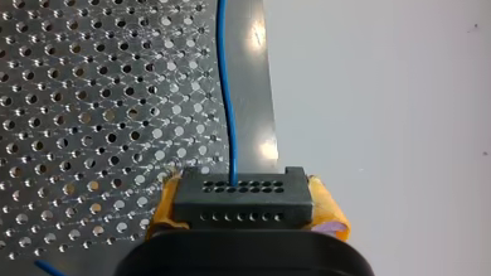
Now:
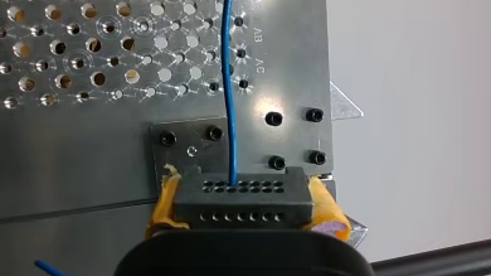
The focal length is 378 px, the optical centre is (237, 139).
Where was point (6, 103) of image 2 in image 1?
[60, 248]
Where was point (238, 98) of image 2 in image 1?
hidden
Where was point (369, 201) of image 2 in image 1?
out of view
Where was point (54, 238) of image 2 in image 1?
out of view
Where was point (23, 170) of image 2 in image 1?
out of view
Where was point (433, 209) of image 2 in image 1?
out of view
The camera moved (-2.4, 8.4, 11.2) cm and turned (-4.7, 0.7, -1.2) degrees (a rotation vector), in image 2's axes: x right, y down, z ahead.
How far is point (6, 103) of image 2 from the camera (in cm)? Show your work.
Match in image 1: (60, 248)
Lens distortion: small
With the camera's turn undone = (60, 248) rotated by (4.7, -0.7, 1.2) degrees = (56, 212)
Disparity in y = 212 − 103 = 109 px
Pixels from centre = 212 − 139 = 73 px
Depth = (focal length × move down − pixels from centre × move ahead) / disparity = (378 × 8.4 − 73 × 11.2) / 109 = (3175.2 − 817.6) / 109 = 2357.6 / 109 = 21.6 cm
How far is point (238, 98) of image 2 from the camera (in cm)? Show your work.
Match in image 1: hidden, so can't triangulate
Depth by eye ≈ 25.1 cm
